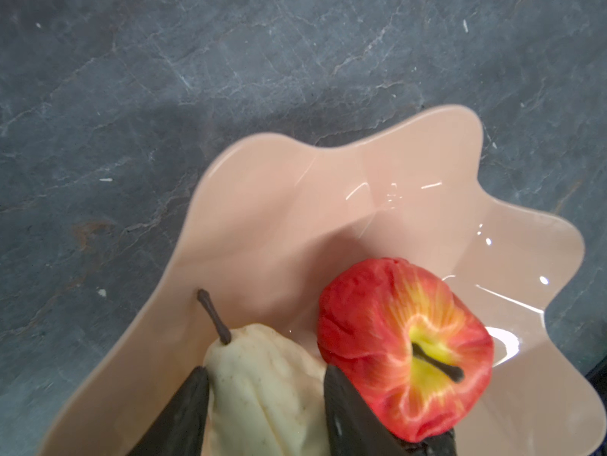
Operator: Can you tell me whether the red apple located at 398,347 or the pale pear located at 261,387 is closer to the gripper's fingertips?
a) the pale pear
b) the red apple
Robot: a) the pale pear
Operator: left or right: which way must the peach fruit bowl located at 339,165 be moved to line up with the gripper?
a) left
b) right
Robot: a) left
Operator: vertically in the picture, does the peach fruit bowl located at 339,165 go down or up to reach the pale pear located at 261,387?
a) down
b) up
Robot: a) down
